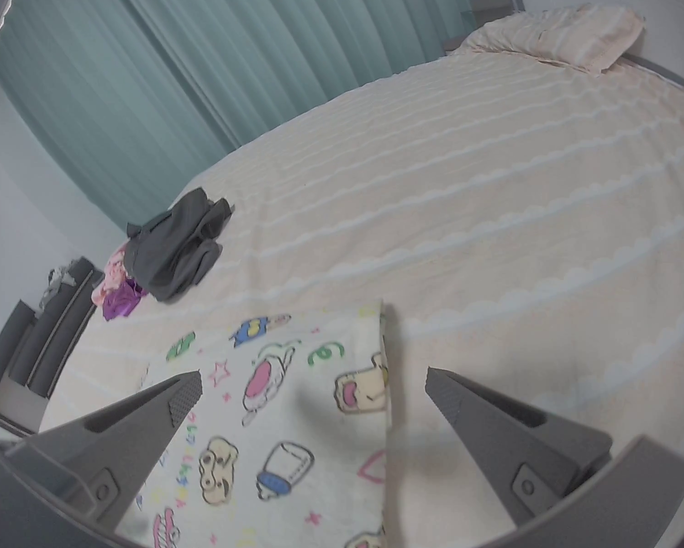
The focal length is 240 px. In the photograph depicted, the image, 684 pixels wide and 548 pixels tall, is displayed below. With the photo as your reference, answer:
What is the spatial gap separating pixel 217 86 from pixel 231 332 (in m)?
1.49

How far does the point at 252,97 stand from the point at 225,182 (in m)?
0.81

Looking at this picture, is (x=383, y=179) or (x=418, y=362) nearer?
(x=418, y=362)

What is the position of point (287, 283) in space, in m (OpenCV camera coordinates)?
(-0.061, 0.011, 0.262)

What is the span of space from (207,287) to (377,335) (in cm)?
29.4

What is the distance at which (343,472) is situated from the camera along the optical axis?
0.348ft

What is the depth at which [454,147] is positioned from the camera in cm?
30.3

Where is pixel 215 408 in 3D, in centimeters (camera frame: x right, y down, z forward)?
(-9.2, 10.4, 15.0)

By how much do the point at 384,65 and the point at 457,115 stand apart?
1.06 metres

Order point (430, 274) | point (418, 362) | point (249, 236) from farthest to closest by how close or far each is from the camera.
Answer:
1. point (249, 236)
2. point (430, 274)
3. point (418, 362)

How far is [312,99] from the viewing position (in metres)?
1.13

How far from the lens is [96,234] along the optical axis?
4.600 ft

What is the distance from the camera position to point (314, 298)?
0.764ft

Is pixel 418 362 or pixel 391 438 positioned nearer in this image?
pixel 391 438

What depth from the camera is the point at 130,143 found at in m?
1.11

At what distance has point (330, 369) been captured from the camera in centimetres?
13.4

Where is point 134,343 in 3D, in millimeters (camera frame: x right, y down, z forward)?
(-364, 132, 318)

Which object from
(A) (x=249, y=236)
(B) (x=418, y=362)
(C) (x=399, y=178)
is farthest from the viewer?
(A) (x=249, y=236)

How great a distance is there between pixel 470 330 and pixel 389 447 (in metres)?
0.10

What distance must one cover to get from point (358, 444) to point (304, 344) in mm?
68

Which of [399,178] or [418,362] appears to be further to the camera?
[399,178]

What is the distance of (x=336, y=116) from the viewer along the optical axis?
665 mm

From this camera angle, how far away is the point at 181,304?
0.33m
